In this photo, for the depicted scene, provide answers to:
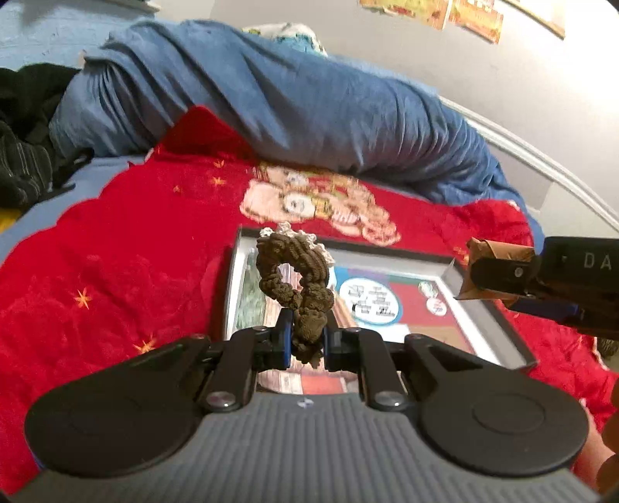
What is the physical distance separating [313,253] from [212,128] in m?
0.479

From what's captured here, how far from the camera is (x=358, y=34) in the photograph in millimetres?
951

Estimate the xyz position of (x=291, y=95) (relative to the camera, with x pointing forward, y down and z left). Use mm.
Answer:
(541, -312, 31)

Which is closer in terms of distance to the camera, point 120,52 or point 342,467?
point 342,467

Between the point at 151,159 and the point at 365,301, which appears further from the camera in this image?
the point at 151,159

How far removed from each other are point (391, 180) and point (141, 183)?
2.102ft

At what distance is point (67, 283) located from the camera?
202 millimetres

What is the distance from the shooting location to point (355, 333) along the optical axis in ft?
0.336

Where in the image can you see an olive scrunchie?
(296, 279)

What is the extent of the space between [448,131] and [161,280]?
2.405ft

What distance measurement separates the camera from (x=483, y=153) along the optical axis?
0.731 m

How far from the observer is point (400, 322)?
296 millimetres

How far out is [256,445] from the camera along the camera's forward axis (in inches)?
1.78

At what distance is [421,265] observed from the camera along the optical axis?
1.275 ft

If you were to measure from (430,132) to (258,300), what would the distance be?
621 mm

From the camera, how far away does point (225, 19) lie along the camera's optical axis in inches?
38.95

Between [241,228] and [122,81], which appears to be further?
[122,81]

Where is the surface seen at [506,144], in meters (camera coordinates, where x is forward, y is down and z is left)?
(0.990, -0.448, -0.883)

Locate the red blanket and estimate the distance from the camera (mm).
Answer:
(116, 271), 234 mm
